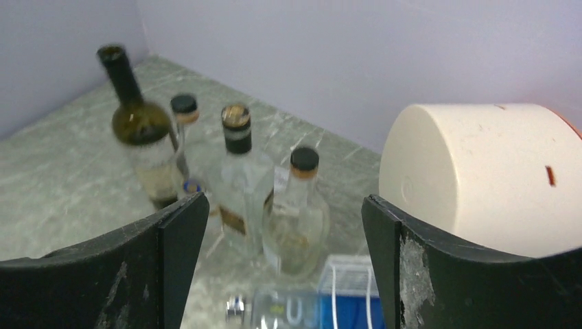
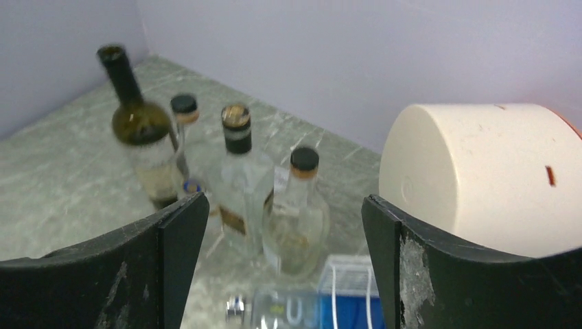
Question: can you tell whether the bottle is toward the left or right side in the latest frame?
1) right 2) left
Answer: 2

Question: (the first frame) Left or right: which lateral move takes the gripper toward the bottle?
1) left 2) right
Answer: 1

